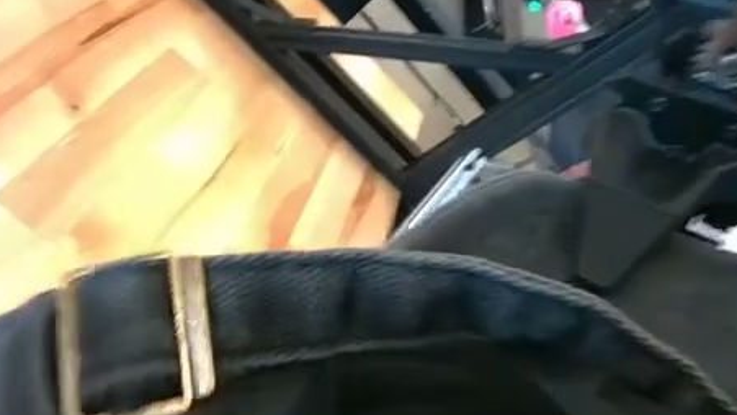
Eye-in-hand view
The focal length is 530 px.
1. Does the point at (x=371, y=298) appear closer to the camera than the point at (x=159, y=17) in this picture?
Yes
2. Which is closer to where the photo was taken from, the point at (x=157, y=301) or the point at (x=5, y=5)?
point at (x=157, y=301)
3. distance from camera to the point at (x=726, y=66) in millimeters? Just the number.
181
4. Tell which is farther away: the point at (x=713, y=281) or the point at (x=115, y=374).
point at (x=713, y=281)
